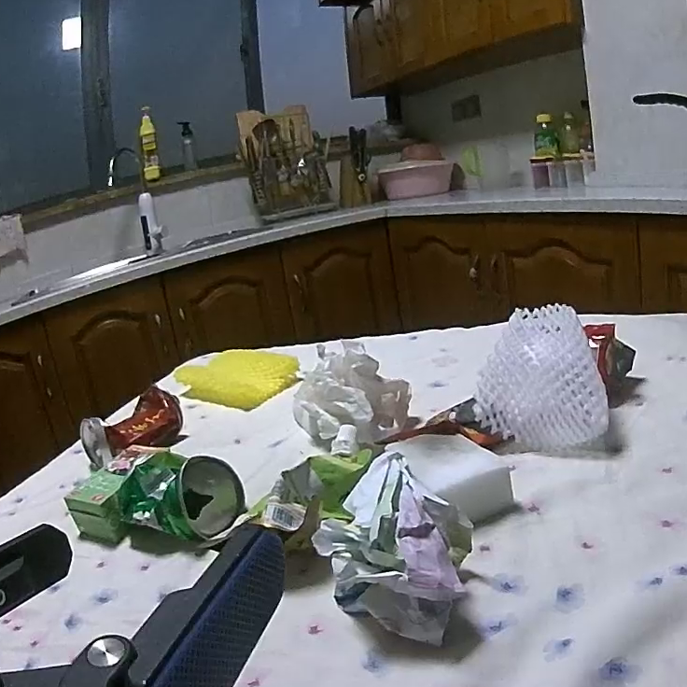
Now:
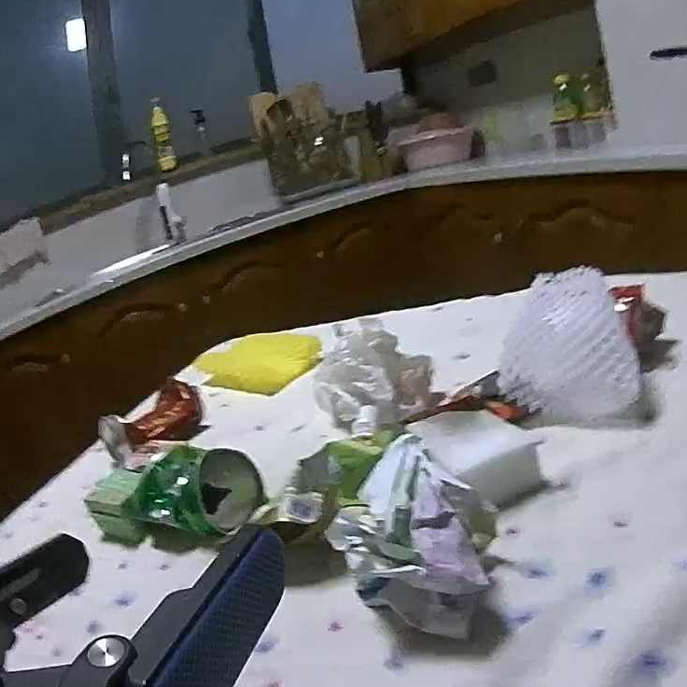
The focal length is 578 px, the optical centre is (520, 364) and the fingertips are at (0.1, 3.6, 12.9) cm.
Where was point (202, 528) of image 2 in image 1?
[184, 532]
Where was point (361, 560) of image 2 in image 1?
[345, 566]
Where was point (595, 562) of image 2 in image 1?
[563, 579]
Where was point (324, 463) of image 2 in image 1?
[305, 476]
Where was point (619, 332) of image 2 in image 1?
[591, 368]
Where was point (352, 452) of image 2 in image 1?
[332, 467]
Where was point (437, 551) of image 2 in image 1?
[419, 559]
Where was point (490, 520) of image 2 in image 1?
[466, 535]
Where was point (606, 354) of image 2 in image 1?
[577, 388]
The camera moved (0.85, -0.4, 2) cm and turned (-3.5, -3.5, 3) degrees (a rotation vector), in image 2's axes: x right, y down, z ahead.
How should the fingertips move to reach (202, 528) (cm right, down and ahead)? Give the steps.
Match in image 1: (184, 532)
Lens distortion: too large to triangulate
Depth ≈ 29.9 cm
Right of the camera ≈ -19.1 cm
Down from the camera ≈ 9.9 cm
Offset = (right, down, depth) - fingertips = (-19.1, 9.9, 29.9) - (0.1, 3.6, 12.9) = (-19.2, 6.3, 17.0) cm
Is that point where the fingertips would close? no
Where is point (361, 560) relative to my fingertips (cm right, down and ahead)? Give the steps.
Match in image 1: (345, 566)
Lens distortion: significant, but it mostly cancels in the depth
With the camera's turn undone = (345, 566) rotated by (3.5, 3.5, -3) degrees = (395, 532)
Parallax in x = 395 - 361 = 34 px
Pixels from centre = 395 - 520 = -125 px
Depth = (focal length · move right - pixels from centre · move ahead) / parallax = (578 · 0.85 - (-125) · 2) / 34 = (491.3 - (-250)) / 34 = 741.3 / 34 = 21.8 cm
Right of the camera ≈ -6.4 cm
Down from the camera ≈ 7.9 cm
Offset = (right, down, depth) - fingertips = (-6.4, 7.9, 21.8) - (0.1, 3.6, 12.9) = (-6.5, 4.3, 8.9) cm
Is that point where the fingertips would close? no
